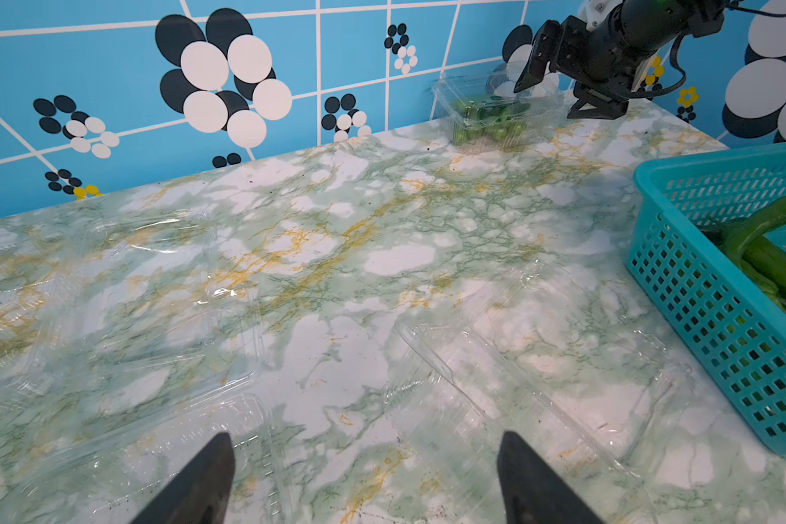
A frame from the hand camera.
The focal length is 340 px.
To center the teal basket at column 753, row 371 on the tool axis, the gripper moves 31cm right and 11cm down.
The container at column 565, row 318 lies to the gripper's right.
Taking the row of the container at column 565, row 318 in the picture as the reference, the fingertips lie below it.
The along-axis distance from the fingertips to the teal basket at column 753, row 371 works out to 14cm.
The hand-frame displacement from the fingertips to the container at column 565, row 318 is 21cm right, 12cm down and 22cm forward.
